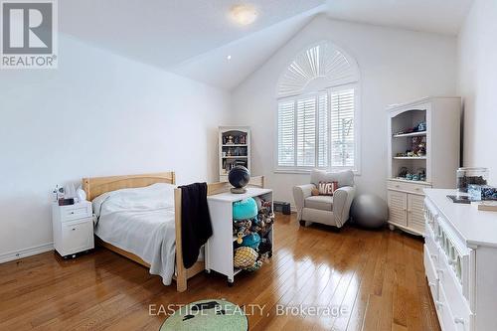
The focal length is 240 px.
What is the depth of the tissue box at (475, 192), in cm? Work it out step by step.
Endpoints: (474, 184), (474, 201)
Real size ≈ 11.2 cm
Size in the image = 201 − 184 = 17 px
Depth = focal length × real size / size in the image = 240 × 11.2 / 17 = 158.1 cm
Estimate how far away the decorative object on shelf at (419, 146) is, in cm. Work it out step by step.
Endpoints: (418, 135), (418, 156)
Real size ≈ 28.1 cm
Size in the image = 156 − 135 = 21 px
Depth = focal length × real size / size in the image = 240 × 28.1 / 21 = 321.1 cm
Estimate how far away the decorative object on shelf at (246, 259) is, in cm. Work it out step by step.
Endpoints: (233, 257), (258, 257)
Real size ≈ 22.5 cm
Size in the image = 258 − 233 = 25 px
Depth = focal length × real size / size in the image = 240 × 22.5 / 25 = 216.0 cm
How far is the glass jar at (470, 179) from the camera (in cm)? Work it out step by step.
Endpoints: (456, 179), (487, 179)
Real size ≈ 24.5 cm
Size in the image = 487 − 456 = 31 px
Depth = focal length × real size / size in the image = 240 × 24.5 / 31 = 189.7 cm
